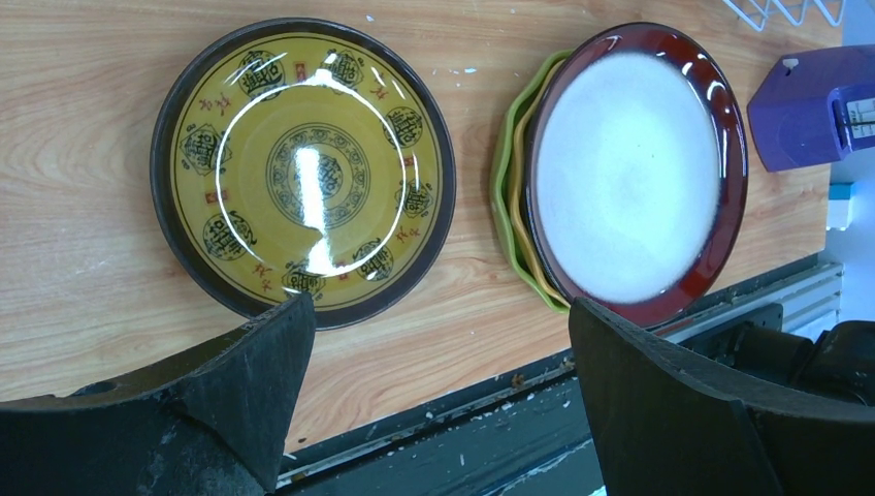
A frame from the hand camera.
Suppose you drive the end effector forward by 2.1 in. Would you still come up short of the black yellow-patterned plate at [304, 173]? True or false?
True.

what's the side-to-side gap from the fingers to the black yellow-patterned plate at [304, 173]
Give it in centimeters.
About 7.0 cm left.

